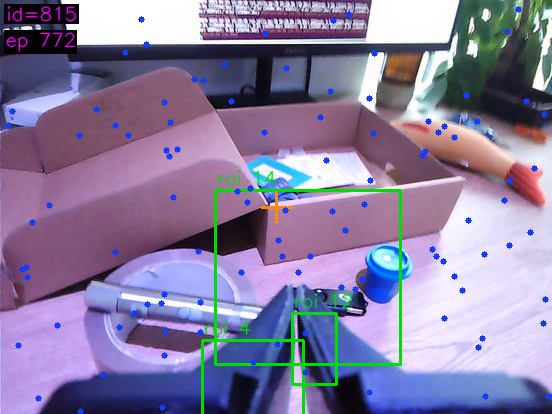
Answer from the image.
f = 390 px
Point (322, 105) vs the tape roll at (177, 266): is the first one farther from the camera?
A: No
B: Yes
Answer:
B: Yes
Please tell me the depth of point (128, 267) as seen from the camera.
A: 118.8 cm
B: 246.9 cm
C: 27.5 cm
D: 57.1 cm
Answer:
C: 27.5 cm
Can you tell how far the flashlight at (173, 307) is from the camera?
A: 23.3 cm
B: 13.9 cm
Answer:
A: 23.3 cm
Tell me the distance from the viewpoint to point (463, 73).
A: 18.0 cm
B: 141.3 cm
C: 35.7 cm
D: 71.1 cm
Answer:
D: 71.1 cm
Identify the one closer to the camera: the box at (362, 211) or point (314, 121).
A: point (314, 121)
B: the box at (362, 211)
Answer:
B: the box at (362, 211)
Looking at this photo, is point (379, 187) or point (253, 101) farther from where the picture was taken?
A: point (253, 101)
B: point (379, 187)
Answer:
A: point (253, 101)
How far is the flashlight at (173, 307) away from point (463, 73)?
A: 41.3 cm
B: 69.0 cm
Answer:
B: 69.0 cm
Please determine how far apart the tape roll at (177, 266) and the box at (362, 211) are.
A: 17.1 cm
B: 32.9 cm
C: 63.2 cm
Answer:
A: 17.1 cm
